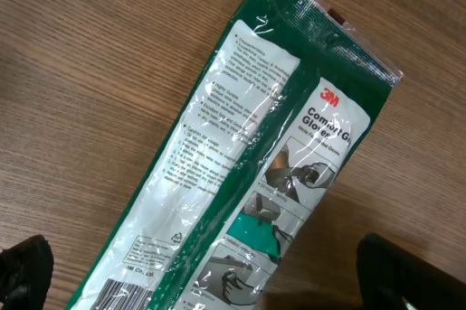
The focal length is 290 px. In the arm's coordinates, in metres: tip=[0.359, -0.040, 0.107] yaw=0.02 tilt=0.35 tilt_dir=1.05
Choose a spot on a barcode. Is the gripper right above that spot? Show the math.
Barcode: at (123, 295)
Spot straight below the gripper: (174, 174)
Error right in the image ≈ -0.037 m
Error up in the image ≈ -0.087 m
Image right, in the arm's axes = (cos(yaw), sin(yaw)) = (cos(0.02), sin(0.02)) = (1.000, 0.020)
Image up, in the arm's axes = (-sin(yaw), cos(yaw)) = (-0.020, 1.000)
Move = error right * image right + error up * image up = -0.037 * (1.000, 0.020) + (-0.087) * (-0.020, 1.000) = (-0.035, -0.088) m
New position = tip + move = (0.359, -0.040) + (-0.035, -0.088) = (0.324, -0.128) m
Length of the move = sqrt((-0.035)^2 + (-0.088)^2) = 0.095 m
Lined up (within 0.02 m)? 0.095 >= 0.02, so no
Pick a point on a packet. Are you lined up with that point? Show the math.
Packet: at (288, 97)
Spot straight below the gripper: (174, 174)
Error right in the image ≈ 0.079 m
Error up in the image ≈ 0.051 m
Image right, in the arm's axes = (cos(yaw), sin(yaw)) = (cos(0.02), sin(0.02)) = (1.000, 0.020)
Image up, in the arm's axes = (-sin(yaw), cos(yaw)) = (-0.020, 1.000)
Move = error right * image right + error up * image up = 0.079 * (1.000, 0.020) + 0.051 * (-0.020, 1.000) = (0.078, 0.053) m
New position = tip + move = (0.359, -0.040) + (0.078, 0.053) = (0.437, 0.013) m
Length of the move = sqrt(0.078^2 + 0.053^2) = 0.094 m
Lined up (within 0.02 m)? 0.094 >= 0.02, so no
